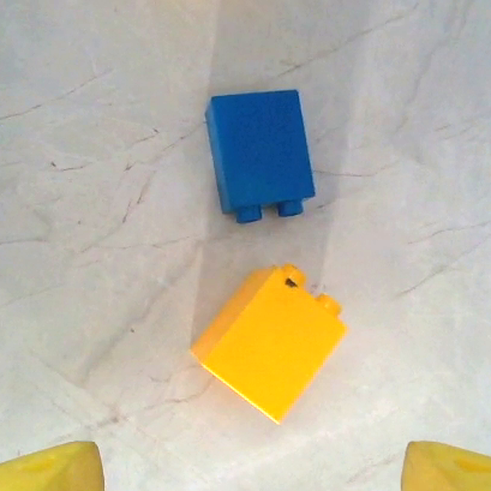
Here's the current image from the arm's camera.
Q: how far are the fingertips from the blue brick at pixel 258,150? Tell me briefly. 108 mm away.
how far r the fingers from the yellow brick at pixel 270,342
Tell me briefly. Estimated at 58 mm.
